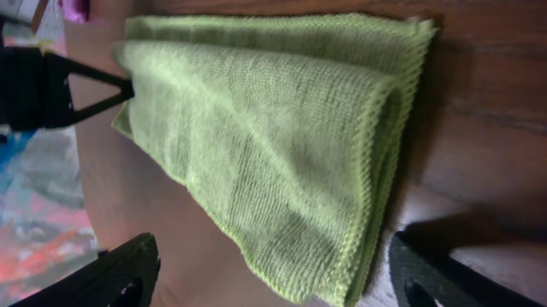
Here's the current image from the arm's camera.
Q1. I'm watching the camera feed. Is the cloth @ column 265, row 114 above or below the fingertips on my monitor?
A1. In the shot, the cloth @ column 265, row 114 is above the fingertips.

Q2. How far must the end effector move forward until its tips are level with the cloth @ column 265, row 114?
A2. The cloth @ column 265, row 114: 4.1 cm.

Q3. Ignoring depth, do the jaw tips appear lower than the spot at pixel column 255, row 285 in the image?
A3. No.

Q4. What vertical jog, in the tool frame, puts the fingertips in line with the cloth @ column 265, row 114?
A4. It's 3.7 cm up.

